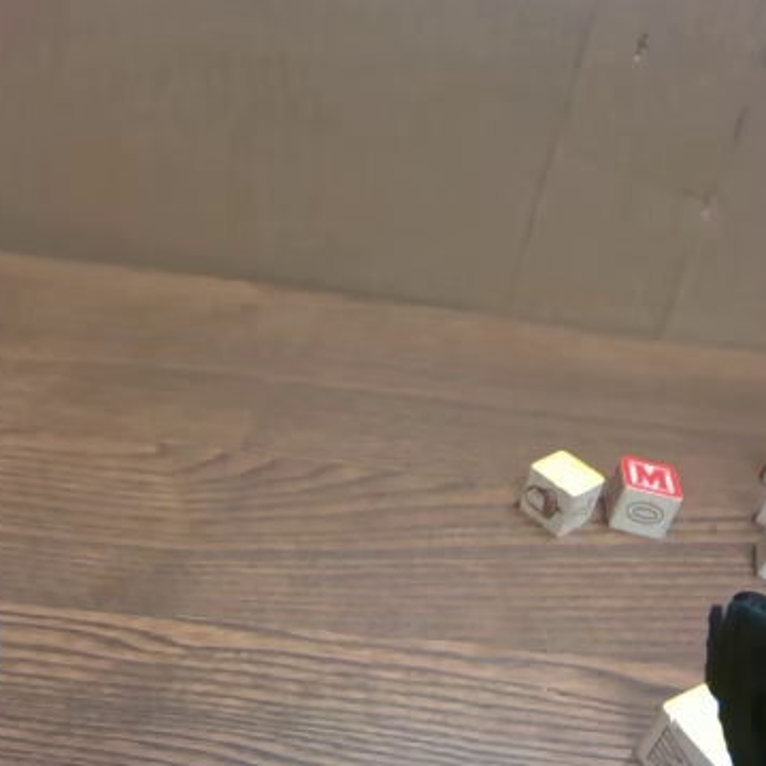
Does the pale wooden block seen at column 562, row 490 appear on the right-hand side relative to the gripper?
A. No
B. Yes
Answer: B
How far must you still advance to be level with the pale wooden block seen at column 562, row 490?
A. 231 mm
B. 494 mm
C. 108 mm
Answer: A
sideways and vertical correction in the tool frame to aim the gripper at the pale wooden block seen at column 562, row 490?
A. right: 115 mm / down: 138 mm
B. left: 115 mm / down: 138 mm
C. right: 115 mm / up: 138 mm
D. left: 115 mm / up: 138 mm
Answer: A
